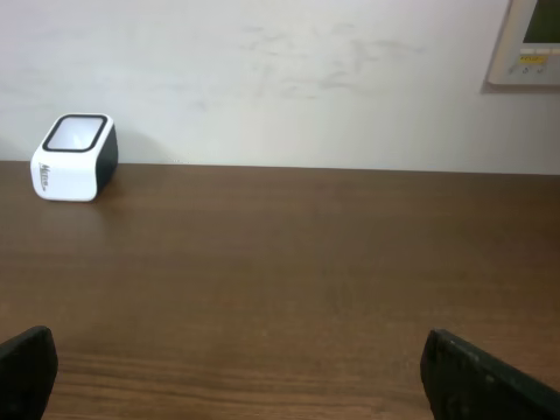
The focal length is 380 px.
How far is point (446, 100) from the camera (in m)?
0.568
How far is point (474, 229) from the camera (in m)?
0.466
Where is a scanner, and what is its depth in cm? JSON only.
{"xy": [75, 158], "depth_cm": 49.7}
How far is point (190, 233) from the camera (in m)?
0.454
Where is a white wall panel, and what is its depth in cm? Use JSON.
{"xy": [555, 41], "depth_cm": 51.1}
